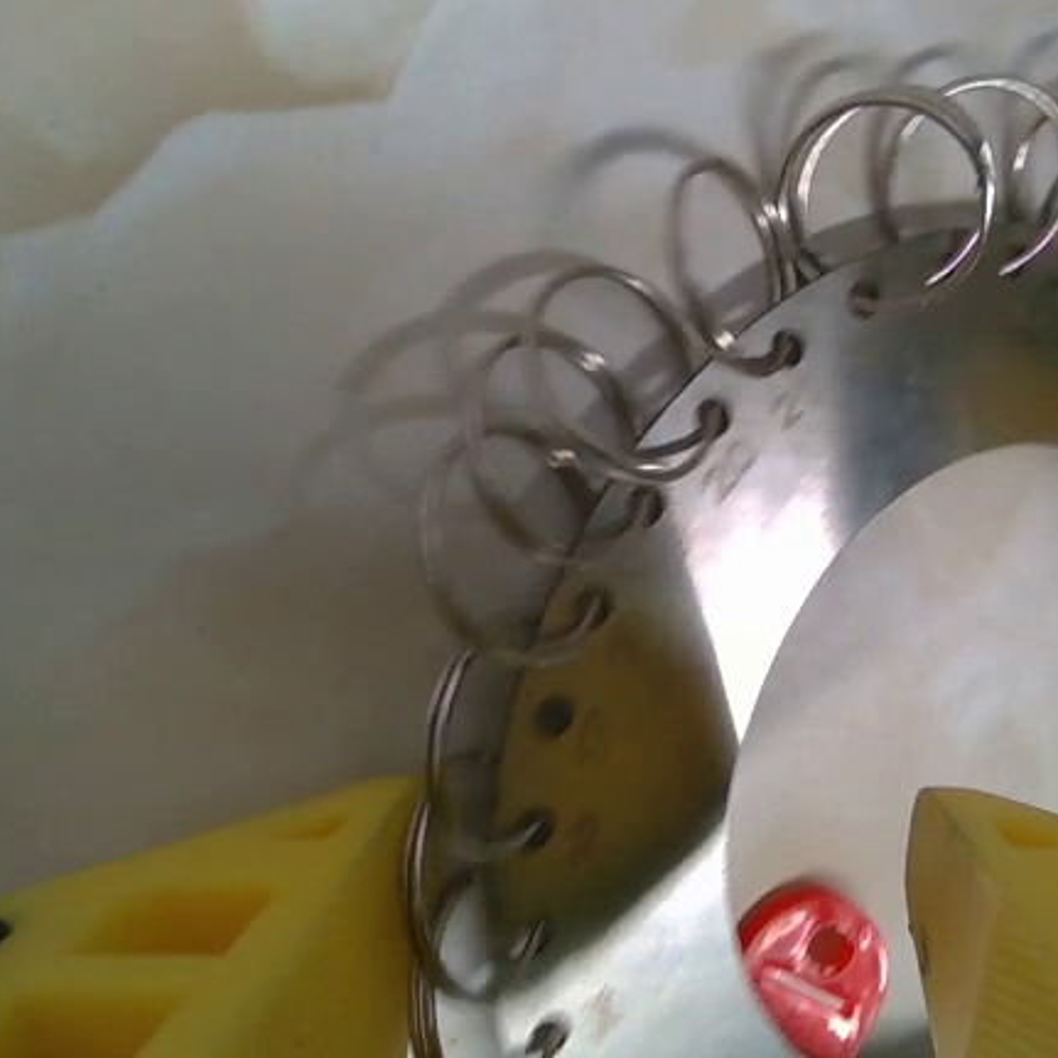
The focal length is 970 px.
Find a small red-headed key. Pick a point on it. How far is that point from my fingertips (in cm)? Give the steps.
Where the fingertips would meet: pixel (674, 829), depth: about 9.4 cm
Small red-headed key: pixel (811, 963), depth: about 12.0 cm
Ahead = object depth - fingertip depth = 12.0 - 9.4 = 2.6 cm
Right of the fingertips: about 1.7 cm
Down from the fingertips: about 2.6 cm
Straight-line distance = sqrt(ahead^2 + right^2 + down^2) = sqrt(2.6^2 + 1.7^2 + 2.6^2) = 4.1 cm
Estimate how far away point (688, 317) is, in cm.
10.3
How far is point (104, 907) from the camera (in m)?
0.067
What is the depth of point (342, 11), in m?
0.084
